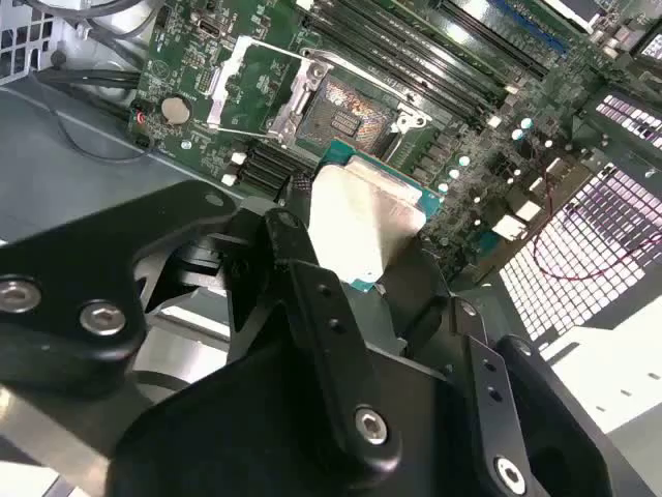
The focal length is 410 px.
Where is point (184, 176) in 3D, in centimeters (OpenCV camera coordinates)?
(-11.2, -5.4, 31.8)

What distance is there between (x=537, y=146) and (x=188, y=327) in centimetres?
27.3

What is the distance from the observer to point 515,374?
0.104 m

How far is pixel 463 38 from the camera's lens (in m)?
0.265

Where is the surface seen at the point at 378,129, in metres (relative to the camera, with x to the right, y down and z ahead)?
(0.036, -0.086, 0.302)

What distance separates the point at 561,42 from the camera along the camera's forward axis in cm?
26.4

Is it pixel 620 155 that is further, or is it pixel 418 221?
pixel 620 155

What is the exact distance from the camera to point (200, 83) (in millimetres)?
289

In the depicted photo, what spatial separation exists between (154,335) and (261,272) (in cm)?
32.5

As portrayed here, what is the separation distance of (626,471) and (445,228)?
0.923ft

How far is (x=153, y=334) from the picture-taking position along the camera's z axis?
1.273 feet

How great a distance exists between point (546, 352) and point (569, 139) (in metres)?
0.162

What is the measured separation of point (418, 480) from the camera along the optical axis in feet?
0.211

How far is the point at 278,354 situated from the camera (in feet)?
0.248

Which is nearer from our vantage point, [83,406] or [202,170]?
[83,406]

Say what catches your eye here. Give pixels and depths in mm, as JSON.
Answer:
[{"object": "cpu", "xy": [364, 210], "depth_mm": 144}]

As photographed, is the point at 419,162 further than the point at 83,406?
Yes

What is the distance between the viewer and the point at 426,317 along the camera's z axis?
4.88 inches
